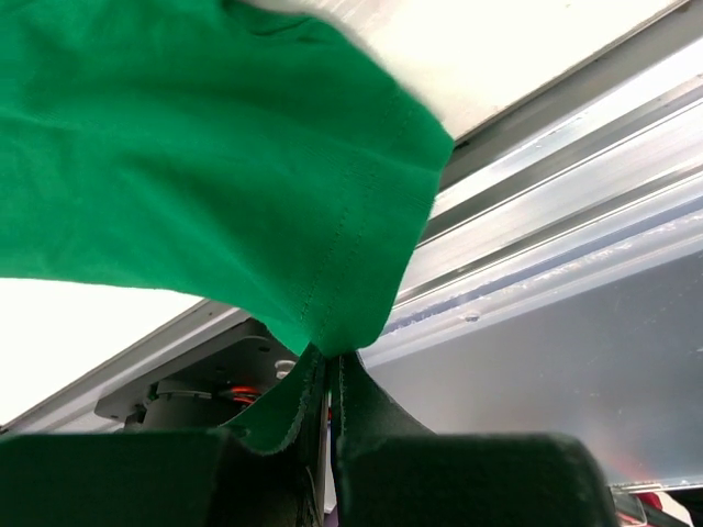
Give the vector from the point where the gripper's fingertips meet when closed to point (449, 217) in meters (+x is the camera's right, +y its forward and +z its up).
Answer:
(0.042, 0.010, 0.043)

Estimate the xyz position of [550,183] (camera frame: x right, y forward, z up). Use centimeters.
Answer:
(6.5, 14.3, 2.8)

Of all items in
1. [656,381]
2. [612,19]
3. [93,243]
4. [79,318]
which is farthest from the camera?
[656,381]

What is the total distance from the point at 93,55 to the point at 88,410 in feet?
1.064

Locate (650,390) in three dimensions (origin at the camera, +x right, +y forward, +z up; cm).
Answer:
(19.2, 27.8, -8.1)

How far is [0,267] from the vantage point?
185 mm

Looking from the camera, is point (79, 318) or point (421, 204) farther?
point (79, 318)

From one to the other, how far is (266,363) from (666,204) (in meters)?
0.215

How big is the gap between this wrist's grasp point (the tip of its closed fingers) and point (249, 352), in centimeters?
12.0

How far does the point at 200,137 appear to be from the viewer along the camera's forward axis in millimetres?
125

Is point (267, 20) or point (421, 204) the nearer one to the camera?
point (267, 20)

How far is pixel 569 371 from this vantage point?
0.261 meters

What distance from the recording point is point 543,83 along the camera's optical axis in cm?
11.8

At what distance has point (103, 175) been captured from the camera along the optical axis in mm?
145

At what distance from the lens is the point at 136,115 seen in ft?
0.400

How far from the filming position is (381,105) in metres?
0.123

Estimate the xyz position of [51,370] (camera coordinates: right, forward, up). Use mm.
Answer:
(-212, 292, -71)

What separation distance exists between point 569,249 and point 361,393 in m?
0.118

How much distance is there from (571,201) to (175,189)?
0.445ft

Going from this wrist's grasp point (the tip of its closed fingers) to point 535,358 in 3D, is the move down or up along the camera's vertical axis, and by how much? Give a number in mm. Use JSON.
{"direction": "down", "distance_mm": 29}

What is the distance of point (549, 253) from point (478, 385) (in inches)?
5.59

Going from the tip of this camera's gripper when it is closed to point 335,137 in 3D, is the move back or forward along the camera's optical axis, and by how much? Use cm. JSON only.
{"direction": "back", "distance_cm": 1.9}

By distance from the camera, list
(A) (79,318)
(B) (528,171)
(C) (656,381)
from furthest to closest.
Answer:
(C) (656,381) > (A) (79,318) > (B) (528,171)

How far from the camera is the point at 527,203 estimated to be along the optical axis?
151 millimetres

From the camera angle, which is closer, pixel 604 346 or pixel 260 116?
pixel 260 116

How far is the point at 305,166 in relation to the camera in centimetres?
13.3

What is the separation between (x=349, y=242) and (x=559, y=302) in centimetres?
11.4
